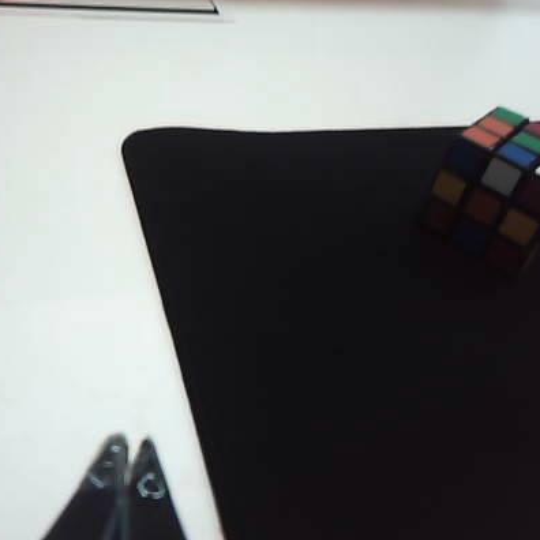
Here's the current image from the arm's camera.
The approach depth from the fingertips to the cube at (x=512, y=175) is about 207 mm.
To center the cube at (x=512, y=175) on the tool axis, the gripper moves 161 mm right and 49 mm down.
